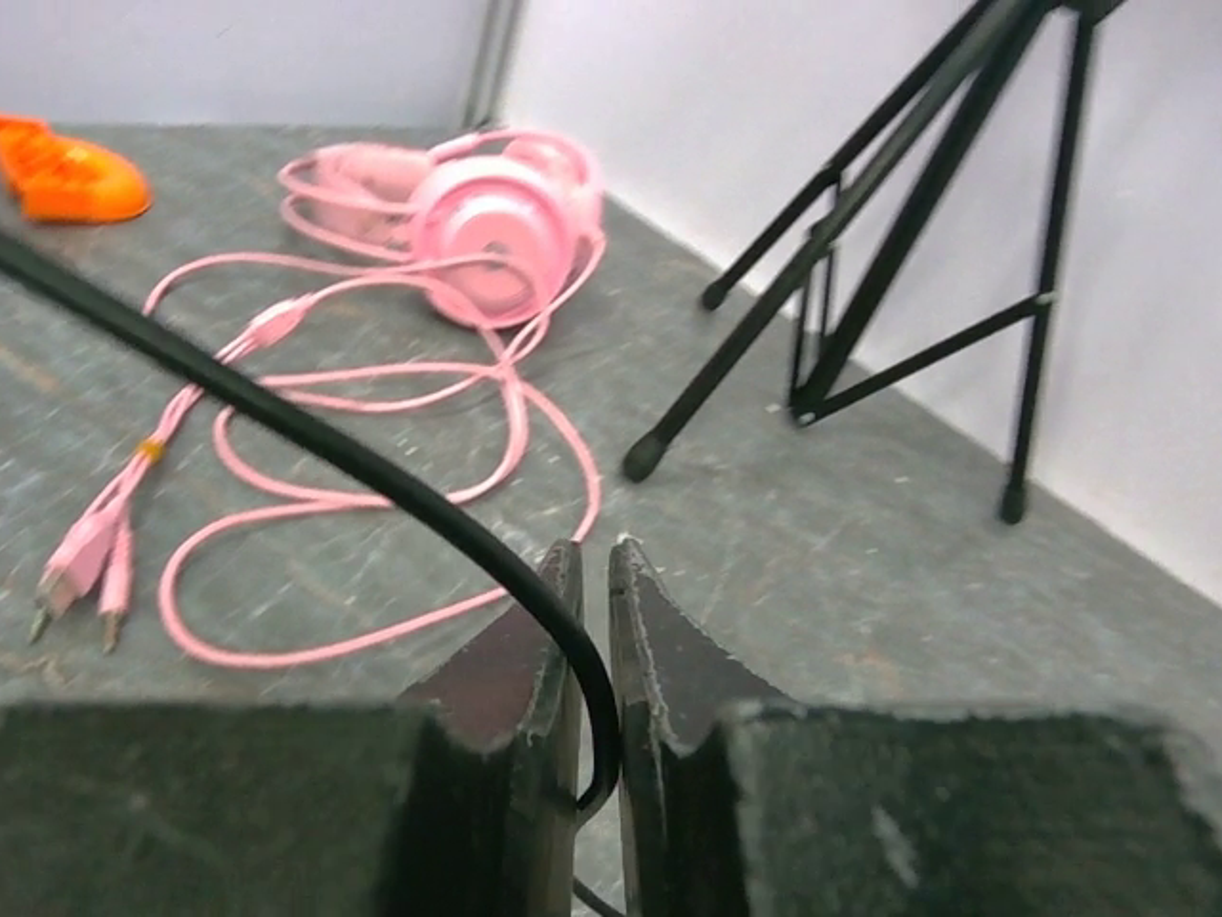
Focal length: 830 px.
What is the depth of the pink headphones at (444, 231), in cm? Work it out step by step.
Physical size ≈ 10.8 cm
Edges: (437, 145), (452, 319)
Size in the image = √((452 − 437)² + (319 − 145)²) = 175 px
Depth = focal length × physical size ÷ size in the image = 830 × 10.8 ÷ 175 = 51.2 cm
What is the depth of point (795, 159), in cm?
70.3
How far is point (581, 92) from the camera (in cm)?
83.4
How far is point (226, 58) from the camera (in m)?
0.70
